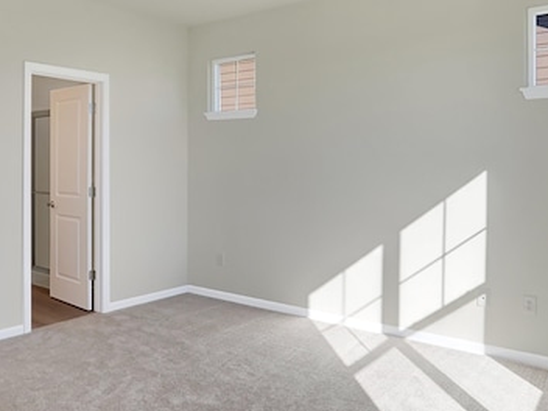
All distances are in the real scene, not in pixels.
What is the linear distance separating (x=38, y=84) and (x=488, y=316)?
4.89 meters

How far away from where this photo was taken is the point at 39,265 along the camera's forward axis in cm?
590

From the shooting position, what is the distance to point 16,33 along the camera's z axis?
3.92 meters

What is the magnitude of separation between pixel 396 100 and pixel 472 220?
1.05 meters

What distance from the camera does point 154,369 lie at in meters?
3.53

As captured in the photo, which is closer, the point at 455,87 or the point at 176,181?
the point at 455,87

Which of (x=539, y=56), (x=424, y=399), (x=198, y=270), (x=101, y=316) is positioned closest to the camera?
(x=424, y=399)

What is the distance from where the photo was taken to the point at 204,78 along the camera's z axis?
5.42 m

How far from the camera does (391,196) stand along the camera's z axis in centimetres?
442

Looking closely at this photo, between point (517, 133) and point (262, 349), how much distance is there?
7.52 feet

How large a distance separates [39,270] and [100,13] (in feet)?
9.75

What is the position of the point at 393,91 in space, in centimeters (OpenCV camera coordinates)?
(90, -89, 438)

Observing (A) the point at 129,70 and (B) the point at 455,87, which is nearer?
(B) the point at 455,87

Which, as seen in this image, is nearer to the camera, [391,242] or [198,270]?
[391,242]

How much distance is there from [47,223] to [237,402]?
3621mm

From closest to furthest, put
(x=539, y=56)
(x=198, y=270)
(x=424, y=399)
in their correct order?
(x=424, y=399), (x=539, y=56), (x=198, y=270)

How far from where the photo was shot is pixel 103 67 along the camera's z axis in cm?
466

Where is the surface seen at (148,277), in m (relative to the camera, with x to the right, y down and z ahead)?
(-1.22, 0.70, 5.23)

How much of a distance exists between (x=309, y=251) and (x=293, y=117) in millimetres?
1177

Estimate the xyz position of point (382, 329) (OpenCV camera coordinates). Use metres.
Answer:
(0.83, 0.97, 4.53)

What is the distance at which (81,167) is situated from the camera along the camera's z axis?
484 cm

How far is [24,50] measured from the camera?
3.98 meters

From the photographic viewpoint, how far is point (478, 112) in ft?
13.3
